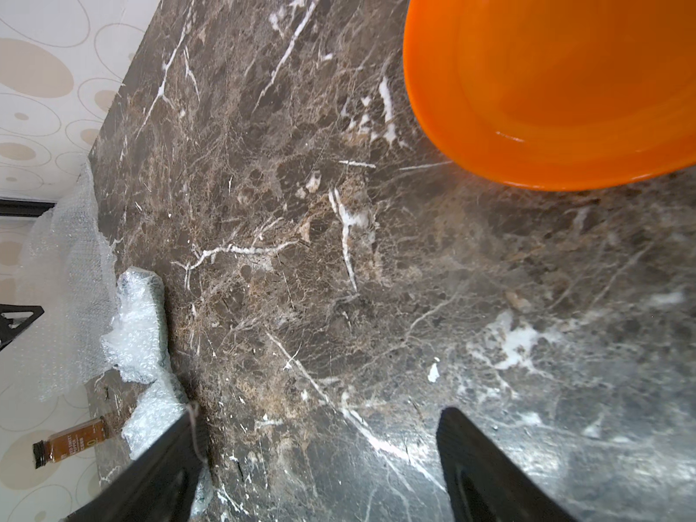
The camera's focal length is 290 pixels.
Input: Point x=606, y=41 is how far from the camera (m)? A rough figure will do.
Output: It's 0.13 m away.
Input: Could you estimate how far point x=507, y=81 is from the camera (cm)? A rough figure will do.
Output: Roughly 15 cm.
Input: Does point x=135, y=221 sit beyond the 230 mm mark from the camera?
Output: yes
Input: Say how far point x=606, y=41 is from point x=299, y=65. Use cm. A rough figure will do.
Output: It comes to 18 cm.
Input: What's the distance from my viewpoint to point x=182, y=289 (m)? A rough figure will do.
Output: Somewhere near 0.35 m.
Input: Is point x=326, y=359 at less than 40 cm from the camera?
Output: yes
